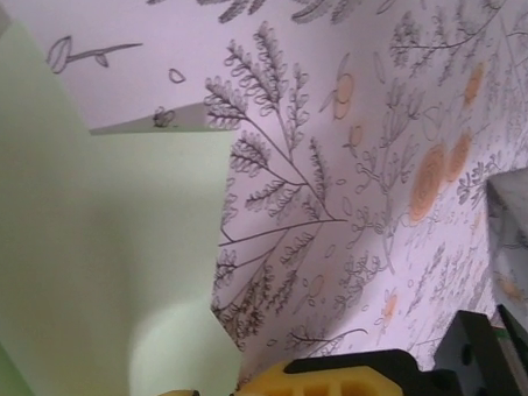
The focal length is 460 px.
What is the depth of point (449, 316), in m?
0.362
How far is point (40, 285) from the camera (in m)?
0.082
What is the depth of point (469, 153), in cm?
25.6
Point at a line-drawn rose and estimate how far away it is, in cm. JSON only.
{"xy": [428, 181], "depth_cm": 22.0}
